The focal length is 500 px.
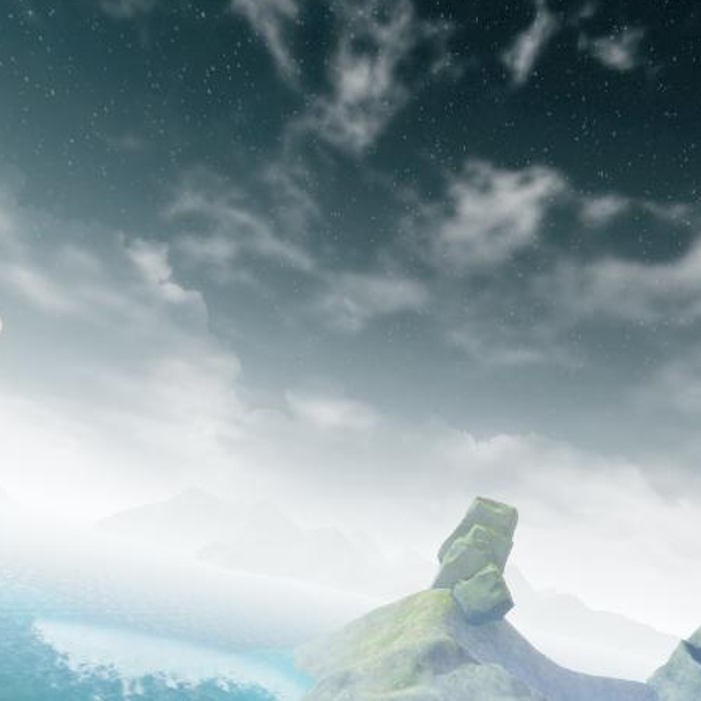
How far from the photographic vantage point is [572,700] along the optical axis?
52497mm

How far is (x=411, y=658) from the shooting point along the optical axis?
144ft

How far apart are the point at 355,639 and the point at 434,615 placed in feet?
39.7

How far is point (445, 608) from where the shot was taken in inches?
2328

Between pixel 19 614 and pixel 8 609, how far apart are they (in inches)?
78.9

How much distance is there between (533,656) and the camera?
57.7m

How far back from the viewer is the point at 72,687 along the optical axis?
5780 cm

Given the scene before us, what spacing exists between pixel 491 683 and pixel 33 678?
57.2 metres

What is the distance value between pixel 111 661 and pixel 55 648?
1148cm

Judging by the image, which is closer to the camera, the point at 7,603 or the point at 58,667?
the point at 58,667

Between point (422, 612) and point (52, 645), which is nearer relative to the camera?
point (422, 612)

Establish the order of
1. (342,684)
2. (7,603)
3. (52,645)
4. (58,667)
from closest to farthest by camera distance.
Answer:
(342,684)
(58,667)
(52,645)
(7,603)

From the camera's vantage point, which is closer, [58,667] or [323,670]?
[323,670]

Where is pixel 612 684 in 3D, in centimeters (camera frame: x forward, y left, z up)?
(5527, -3114, -3985)

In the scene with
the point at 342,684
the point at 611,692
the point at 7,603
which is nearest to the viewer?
the point at 342,684

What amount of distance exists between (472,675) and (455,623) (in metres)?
14.9

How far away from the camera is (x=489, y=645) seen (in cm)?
5658

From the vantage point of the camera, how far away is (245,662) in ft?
216

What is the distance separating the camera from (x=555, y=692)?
5298cm

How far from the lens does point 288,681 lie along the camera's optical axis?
56438 mm

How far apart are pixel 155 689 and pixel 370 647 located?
27352 millimetres

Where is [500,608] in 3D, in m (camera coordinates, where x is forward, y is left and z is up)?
(60.14, -19.08, -32.90)

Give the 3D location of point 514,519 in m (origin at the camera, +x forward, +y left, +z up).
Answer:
(69.24, -23.75, -24.72)
